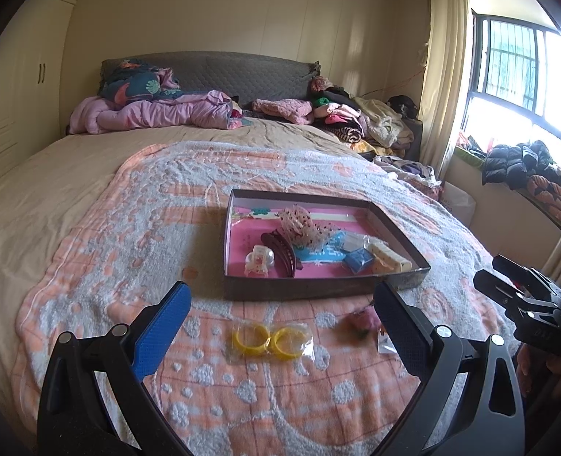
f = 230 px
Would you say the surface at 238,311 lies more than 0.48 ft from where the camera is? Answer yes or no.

yes

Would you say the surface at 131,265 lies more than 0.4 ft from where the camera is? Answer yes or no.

yes

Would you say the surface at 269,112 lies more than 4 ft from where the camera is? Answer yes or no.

yes

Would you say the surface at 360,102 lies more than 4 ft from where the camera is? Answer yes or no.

yes

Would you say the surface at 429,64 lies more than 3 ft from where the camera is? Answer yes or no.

yes

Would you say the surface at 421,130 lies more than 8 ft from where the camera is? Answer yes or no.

no

